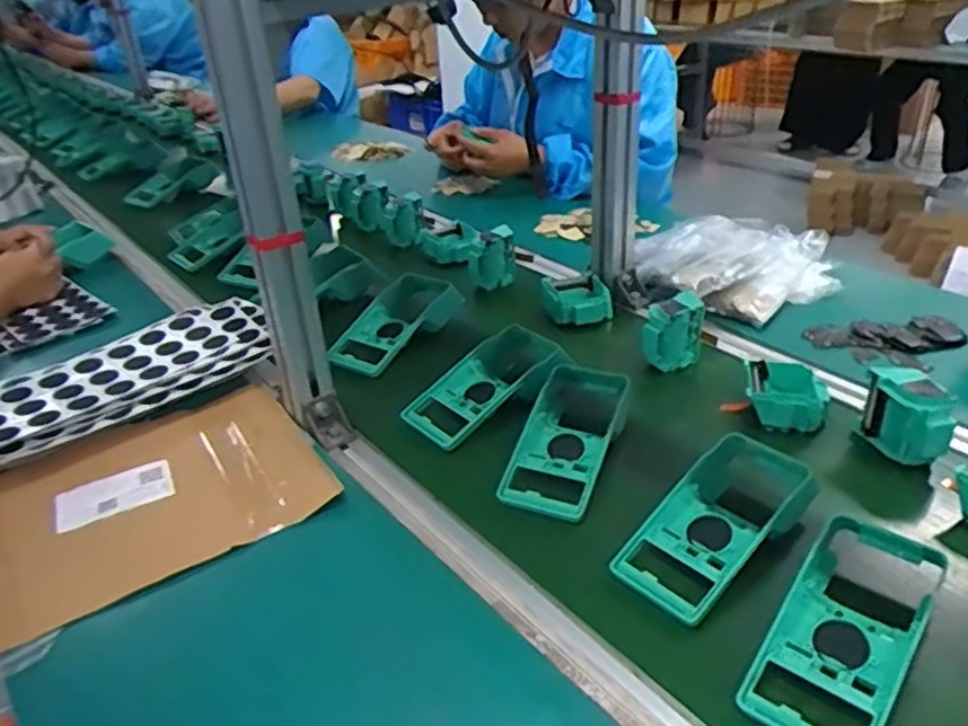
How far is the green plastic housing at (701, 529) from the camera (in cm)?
61.4
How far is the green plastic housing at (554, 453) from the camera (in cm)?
72.1
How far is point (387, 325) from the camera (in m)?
0.912
